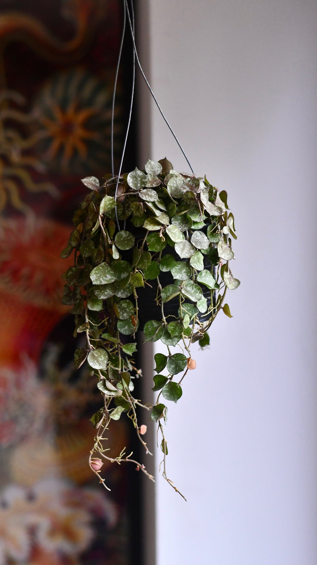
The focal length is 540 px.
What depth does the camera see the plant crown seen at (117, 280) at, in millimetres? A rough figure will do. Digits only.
556
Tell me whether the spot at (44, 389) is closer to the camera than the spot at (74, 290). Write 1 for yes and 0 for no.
0
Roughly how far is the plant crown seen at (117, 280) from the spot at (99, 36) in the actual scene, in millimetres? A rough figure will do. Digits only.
437
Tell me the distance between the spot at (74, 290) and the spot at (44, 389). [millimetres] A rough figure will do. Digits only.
245
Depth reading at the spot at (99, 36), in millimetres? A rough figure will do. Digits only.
796
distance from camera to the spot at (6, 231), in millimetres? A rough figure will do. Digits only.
773
